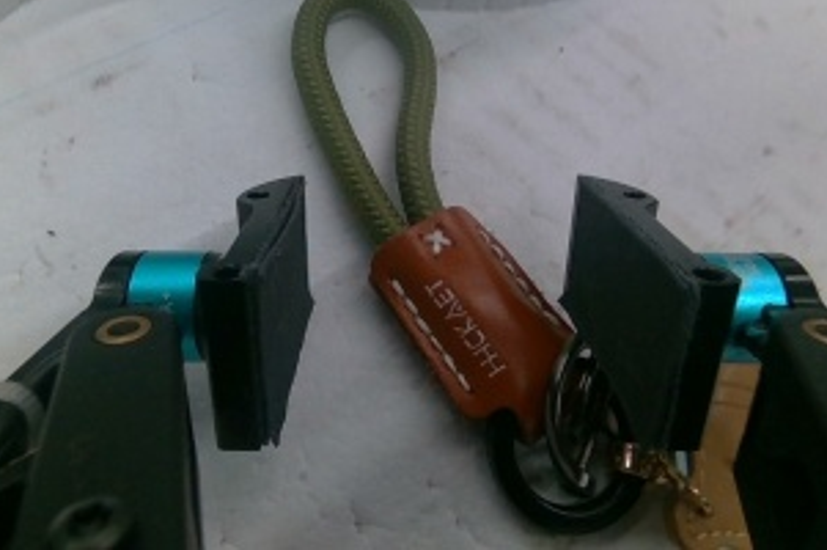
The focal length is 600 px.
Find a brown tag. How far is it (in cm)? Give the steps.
Pixel: (490, 334)
Endpoints: (404, 234), (543, 401)
Apparent span = √((543 - 404)² + (401 - 234)²) = 217 px
True span ≈ 3.5 cm
Distance from the camera = focal length × true span / apparent span = 600 × 3.5 / 217 = 9.7 cm
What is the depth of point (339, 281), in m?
0.111
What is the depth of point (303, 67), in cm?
12.4
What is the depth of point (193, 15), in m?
0.136
